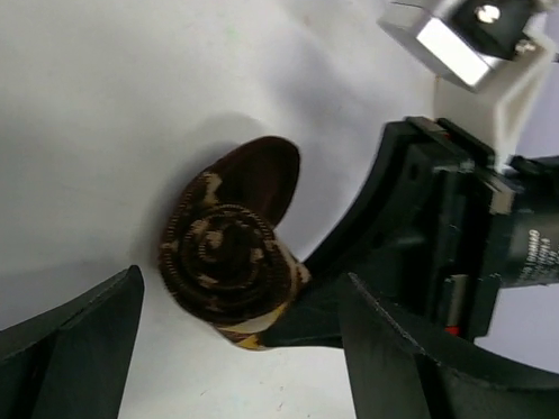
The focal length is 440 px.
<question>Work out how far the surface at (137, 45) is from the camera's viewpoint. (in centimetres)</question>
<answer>17.5 centimetres</answer>
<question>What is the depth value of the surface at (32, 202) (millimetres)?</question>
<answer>152 millimetres</answer>
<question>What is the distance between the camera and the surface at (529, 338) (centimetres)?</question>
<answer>72.7 centimetres</answer>
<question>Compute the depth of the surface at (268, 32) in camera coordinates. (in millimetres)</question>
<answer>234 millimetres</answer>
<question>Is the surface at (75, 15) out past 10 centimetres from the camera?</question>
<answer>Yes</answer>
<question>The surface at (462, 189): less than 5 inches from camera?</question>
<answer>No</answer>
